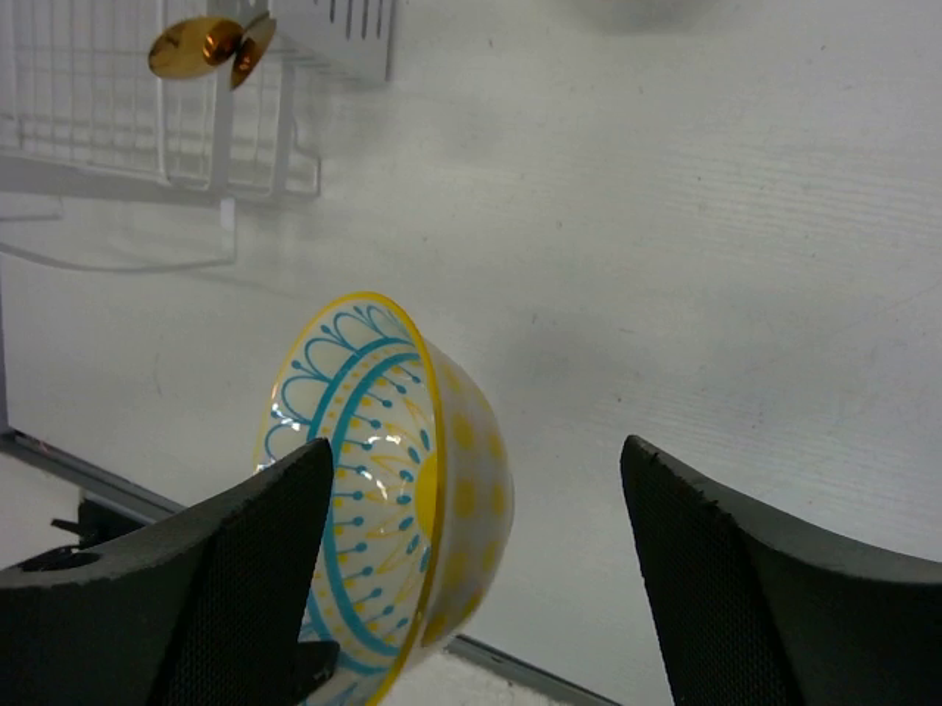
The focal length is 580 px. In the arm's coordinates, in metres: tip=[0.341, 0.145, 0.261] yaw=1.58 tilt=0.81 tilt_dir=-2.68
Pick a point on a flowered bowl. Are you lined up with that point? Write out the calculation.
Flowered bowl: at (420, 518)
Going straight down, the gripper lands at: (477, 431)
Gap right in the picture ≈ -0.034 m
Gap up in the picture ≈ -0.042 m
Picture right, in the arm's axes = (cos(yaw), sin(yaw)) = (cos(1.58), sin(1.58)) = (-0.009, 1.000)
Picture up, in the arm's axes = (-sin(yaw), cos(yaw)) = (-1.000, -0.009)
Move = gap right × picture right + gap up × picture up = -0.034 × (-0.009, 1.000) + (-0.042) × (-1.000, -0.009) = (0.042, -0.034) m
Target = tip + move = (0.341, 0.145) + (0.042, -0.034) = (0.383, 0.111) m
Distance to move = √(0.042² + (-0.034)²) = 0.054 m
Lined up (within 0.02 m)? 0.054 ≥ 0.02, so no
